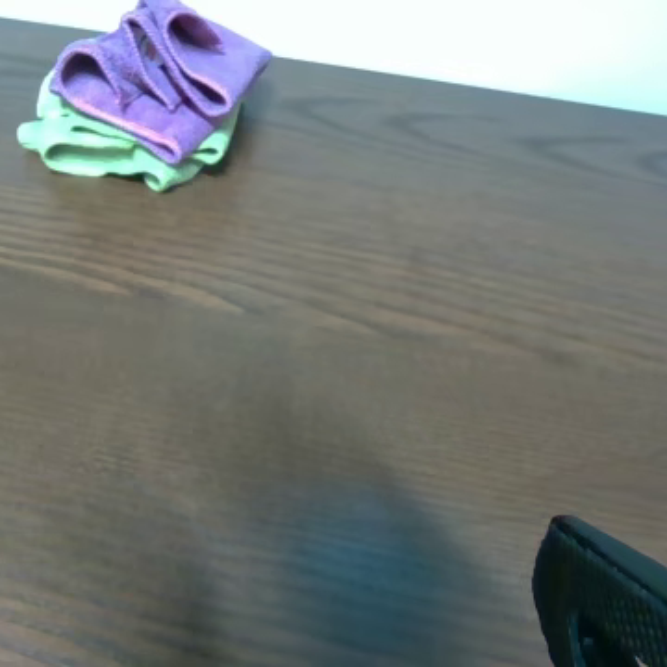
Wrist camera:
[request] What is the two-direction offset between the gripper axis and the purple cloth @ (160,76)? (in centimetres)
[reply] left by 5.8 / up by 5.2
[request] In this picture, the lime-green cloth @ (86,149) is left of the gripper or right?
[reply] left
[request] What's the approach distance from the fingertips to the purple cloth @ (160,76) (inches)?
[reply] 12.7
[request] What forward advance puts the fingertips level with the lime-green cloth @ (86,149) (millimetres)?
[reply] 319
